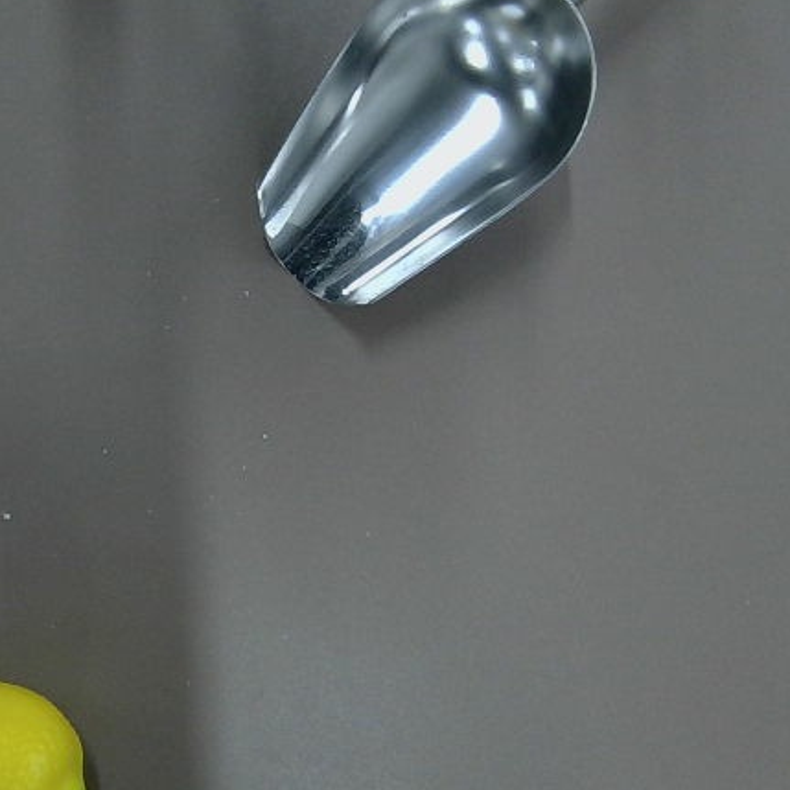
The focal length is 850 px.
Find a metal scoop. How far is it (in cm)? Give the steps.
Pixel: (453, 102)
Endpoints: (347, 47), (541, 185)
Size in the image = √((541 − 347)² + (185 − 47)²) = 238 px
True size ≈ 9.5 cm
Distance from the camera = focal length × true size / size in the image = 850 × 9.5 / 238 = 33.9 cm
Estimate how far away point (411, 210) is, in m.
0.350
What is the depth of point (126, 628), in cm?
37.2
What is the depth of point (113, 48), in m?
0.378
